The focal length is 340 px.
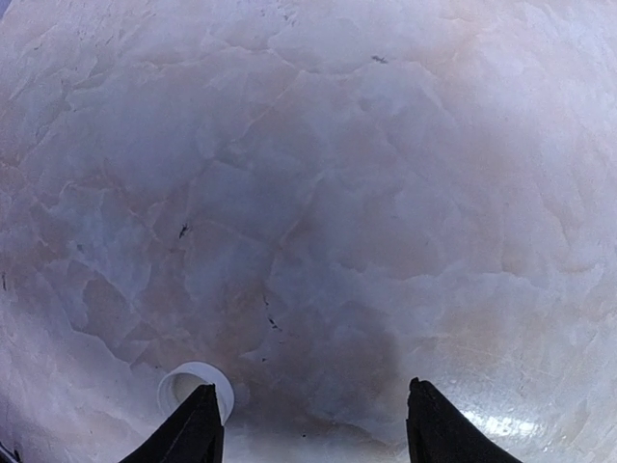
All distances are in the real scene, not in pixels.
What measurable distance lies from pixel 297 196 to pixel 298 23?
67mm

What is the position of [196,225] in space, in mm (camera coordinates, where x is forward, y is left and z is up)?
(113, 39, 2)

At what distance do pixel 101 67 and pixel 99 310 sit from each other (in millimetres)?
105

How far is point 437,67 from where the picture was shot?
108 millimetres

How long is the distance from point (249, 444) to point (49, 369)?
0.101 m

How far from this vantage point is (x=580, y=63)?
0.336ft

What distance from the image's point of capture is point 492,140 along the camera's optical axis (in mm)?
106

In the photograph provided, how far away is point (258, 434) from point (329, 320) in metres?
0.052

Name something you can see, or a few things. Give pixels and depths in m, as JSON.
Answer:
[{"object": "small white cap", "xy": [182, 384], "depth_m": 0.112}]

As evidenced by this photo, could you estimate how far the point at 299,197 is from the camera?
111mm

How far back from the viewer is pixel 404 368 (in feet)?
0.347

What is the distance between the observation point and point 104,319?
0.380ft

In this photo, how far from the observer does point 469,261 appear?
10.5 centimetres

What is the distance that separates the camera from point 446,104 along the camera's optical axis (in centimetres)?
10.7

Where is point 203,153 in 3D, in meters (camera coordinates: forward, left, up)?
(0.114, 0.037, 0.027)
